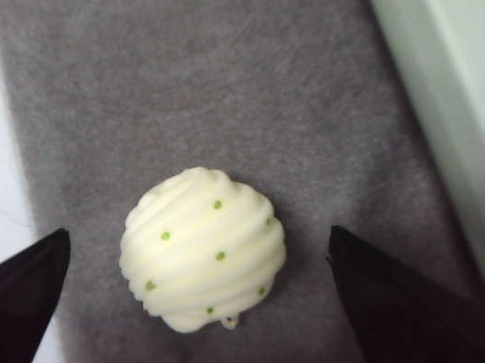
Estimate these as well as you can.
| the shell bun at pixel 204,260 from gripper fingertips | 1 centimeter |
